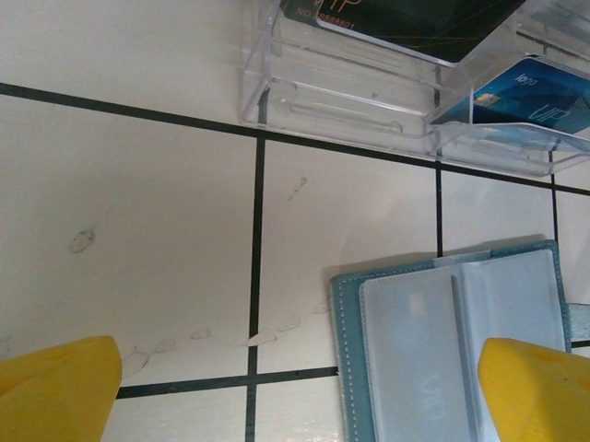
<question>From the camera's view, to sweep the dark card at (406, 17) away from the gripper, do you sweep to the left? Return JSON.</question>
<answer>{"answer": "no"}</answer>
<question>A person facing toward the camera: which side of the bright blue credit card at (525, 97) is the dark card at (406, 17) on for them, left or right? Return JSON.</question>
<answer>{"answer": "right"}</answer>
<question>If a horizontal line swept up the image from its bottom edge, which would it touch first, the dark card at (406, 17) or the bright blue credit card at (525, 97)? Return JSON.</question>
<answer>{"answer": "the bright blue credit card"}</answer>
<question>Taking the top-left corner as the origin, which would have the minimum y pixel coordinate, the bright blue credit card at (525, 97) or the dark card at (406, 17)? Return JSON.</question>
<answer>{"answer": "the dark card"}</answer>
